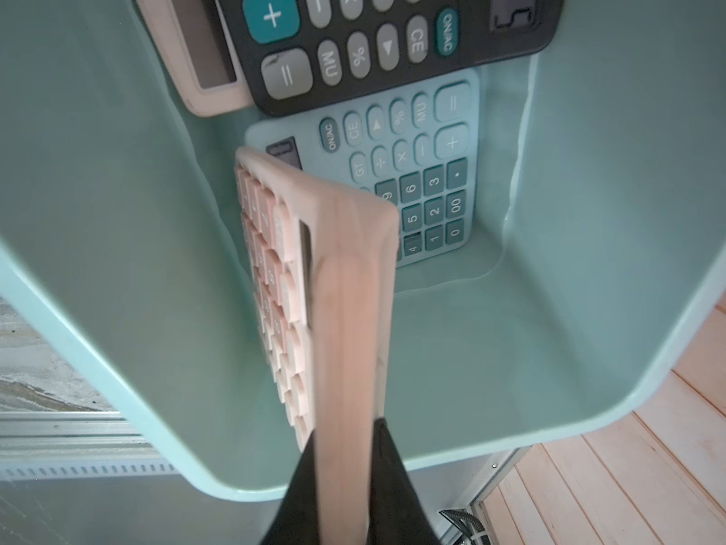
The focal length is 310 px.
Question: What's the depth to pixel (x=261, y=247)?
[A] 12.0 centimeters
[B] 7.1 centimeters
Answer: A

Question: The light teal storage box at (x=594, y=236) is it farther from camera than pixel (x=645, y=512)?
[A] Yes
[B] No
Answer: B

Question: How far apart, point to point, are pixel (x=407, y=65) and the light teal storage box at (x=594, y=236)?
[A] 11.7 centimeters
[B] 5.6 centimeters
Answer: A

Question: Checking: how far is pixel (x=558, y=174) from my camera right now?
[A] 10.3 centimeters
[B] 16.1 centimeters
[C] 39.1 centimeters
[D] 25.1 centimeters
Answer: B

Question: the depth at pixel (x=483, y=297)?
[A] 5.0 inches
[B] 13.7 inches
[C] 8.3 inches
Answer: C

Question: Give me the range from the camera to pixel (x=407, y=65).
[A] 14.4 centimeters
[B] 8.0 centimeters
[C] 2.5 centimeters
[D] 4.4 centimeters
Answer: A

